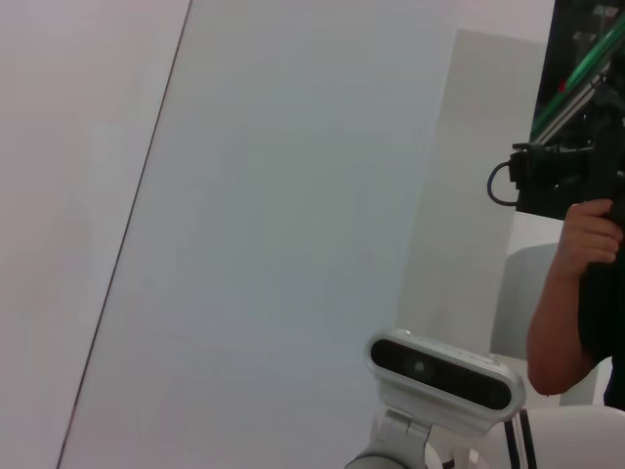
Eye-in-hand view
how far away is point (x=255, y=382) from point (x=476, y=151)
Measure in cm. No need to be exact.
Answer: 98 cm
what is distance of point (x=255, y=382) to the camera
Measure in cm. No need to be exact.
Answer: 78 cm
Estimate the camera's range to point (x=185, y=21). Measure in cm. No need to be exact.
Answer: 85 cm
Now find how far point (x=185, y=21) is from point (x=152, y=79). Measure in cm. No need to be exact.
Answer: 11 cm
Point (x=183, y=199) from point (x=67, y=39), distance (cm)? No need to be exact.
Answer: 27 cm
